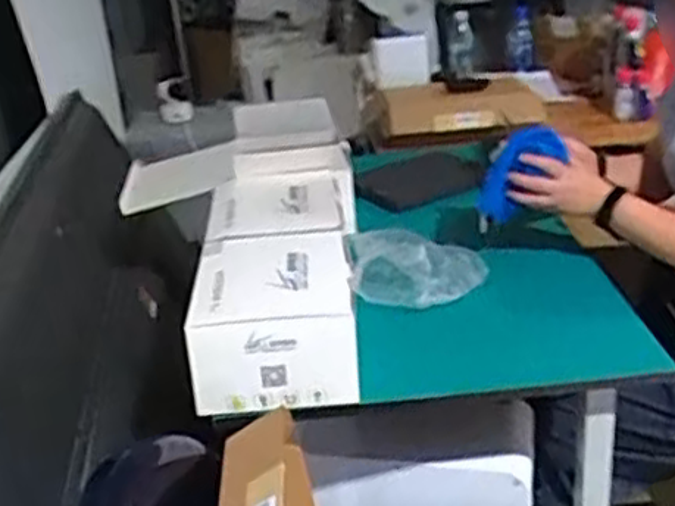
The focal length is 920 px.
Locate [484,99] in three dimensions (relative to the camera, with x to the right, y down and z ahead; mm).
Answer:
(324, -339, 2027)

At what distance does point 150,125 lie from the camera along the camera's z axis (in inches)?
81.52

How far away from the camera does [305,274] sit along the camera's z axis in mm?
1156

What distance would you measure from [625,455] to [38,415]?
0.950 metres

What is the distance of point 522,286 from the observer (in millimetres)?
1332

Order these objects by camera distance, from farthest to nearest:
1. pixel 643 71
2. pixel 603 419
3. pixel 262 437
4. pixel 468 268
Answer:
pixel 643 71 > pixel 468 268 > pixel 603 419 > pixel 262 437

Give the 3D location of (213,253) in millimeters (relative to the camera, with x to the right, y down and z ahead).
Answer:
(-163, 1, 1213)

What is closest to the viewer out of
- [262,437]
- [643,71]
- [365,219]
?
[262,437]

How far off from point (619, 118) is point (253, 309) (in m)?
1.284

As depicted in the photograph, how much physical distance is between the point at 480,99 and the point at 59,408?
1.100 meters

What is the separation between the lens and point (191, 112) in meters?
2.170

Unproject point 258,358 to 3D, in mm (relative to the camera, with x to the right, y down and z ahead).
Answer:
(-92, 122, 1068)

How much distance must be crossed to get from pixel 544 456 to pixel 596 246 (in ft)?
1.269

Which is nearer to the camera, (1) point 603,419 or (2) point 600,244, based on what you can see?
(1) point 603,419

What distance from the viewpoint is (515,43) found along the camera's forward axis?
2360mm

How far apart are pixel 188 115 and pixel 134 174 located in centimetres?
65.3

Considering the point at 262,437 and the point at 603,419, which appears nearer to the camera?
the point at 262,437

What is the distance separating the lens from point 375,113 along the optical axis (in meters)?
2.013

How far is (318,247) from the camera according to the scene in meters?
1.228

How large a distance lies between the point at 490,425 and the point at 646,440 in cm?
28.7

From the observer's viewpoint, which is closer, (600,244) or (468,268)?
(468,268)

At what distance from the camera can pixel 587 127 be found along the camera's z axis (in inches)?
80.97

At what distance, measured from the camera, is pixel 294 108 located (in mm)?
1681
